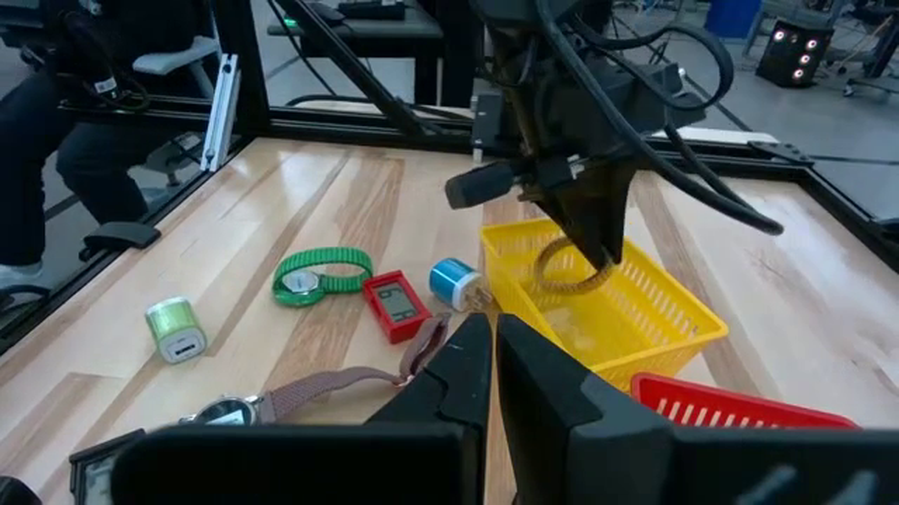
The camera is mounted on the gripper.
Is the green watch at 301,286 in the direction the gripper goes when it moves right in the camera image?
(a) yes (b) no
(b) no
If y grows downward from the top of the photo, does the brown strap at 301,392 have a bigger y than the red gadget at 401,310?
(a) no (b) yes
(b) yes
